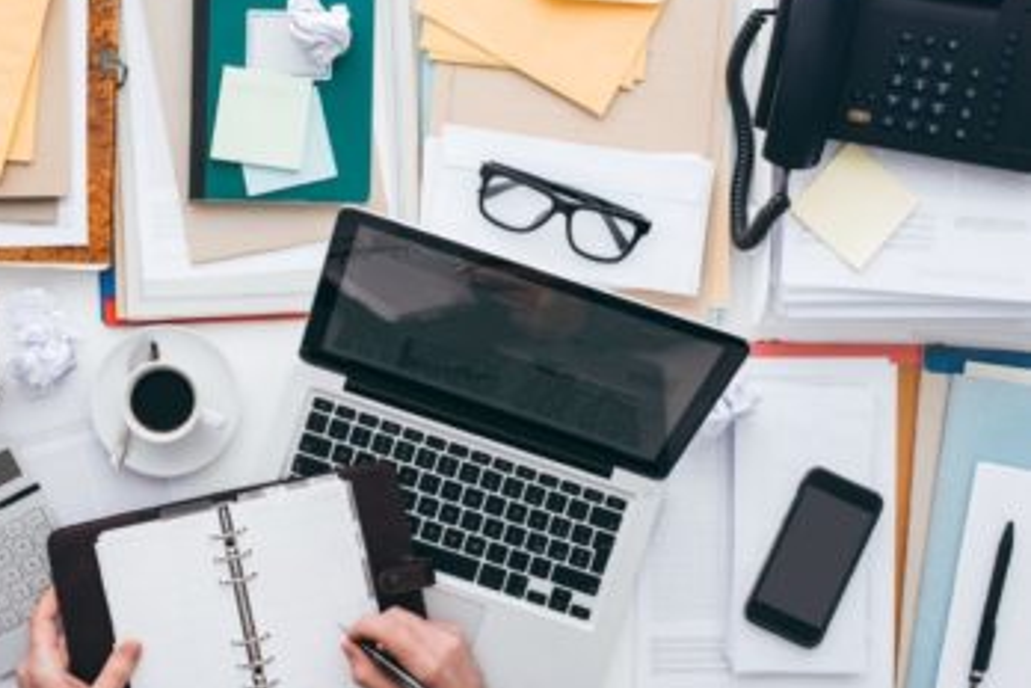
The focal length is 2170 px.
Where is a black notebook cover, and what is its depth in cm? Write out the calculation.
Location: (96, 612)
Edge pixels: (63, 633), (410, 535)
Size in pixels = √((410 − 63)² + (633 − 535)²) = 361 px
Actual size ≈ 27.9 cm
Depth = focal length × actual size / size in pixels = 2170 × 27.9 / 361 = 167.7 cm
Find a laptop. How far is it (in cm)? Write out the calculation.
Location: (505, 437)
Edge pixels: (356, 212), (605, 668)
Size in pixels = √((605 − 356)² + (668 − 212)²) = 520 px
Actual size ≈ 41.0 cm
Depth = focal length × actual size / size in pixels = 2170 × 41.0 / 520 = 171.1 cm
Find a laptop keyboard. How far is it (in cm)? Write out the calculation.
Location: (478, 505)
Edge pixels: (306, 419), (602, 570)
Size in pixels = √((602 − 306)² + (570 − 419)²) = 332 px
Actual size ≈ 26.3 cm
Depth = focal length × actual size / size in pixels = 2170 × 26.3 / 332 = 171.9 cm
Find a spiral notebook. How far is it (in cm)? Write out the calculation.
Location: (235, 600)
Edge pixels: (69, 653), (407, 544)
Size in pixels = √((407 − 69)² + (653 − 544)²) = 355 px
Actual size ≈ 27.4 cm
Depth = focal length × actual size / size in pixels = 2170 × 27.4 / 355 = 167.5 cm
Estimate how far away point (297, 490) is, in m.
1.68
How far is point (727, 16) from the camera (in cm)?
176.3
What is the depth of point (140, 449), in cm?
171.3
